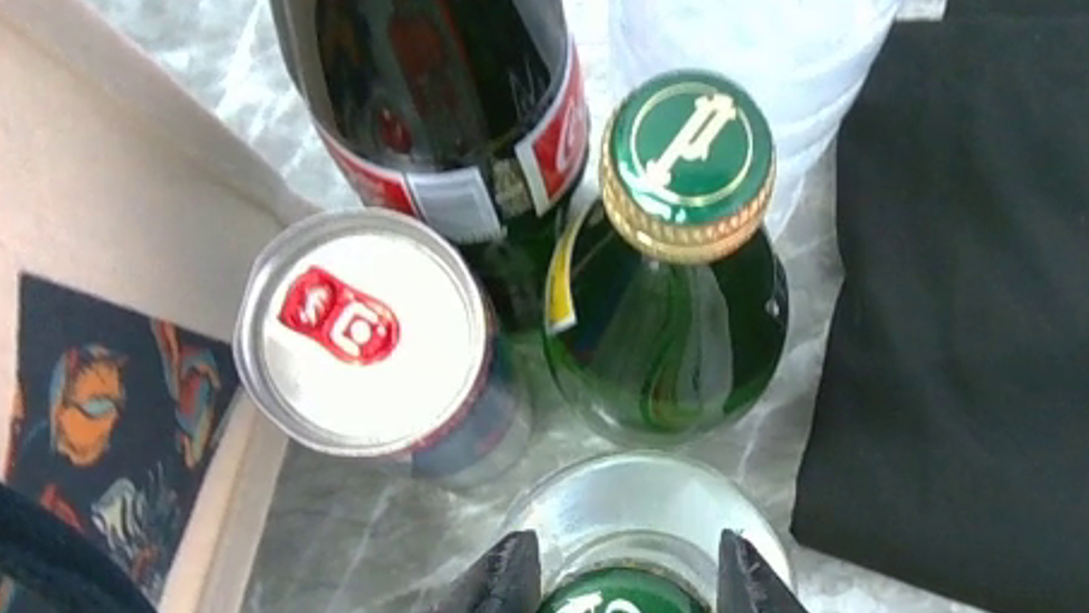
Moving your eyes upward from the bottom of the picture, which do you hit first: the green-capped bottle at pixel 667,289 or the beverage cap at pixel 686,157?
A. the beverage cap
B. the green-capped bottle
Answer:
B
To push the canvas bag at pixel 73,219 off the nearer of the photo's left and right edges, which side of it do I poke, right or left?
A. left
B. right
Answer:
B
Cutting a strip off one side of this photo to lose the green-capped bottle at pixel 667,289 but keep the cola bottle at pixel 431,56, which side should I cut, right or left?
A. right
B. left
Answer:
A
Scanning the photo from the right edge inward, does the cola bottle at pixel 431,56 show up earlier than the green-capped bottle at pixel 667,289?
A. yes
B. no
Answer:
B
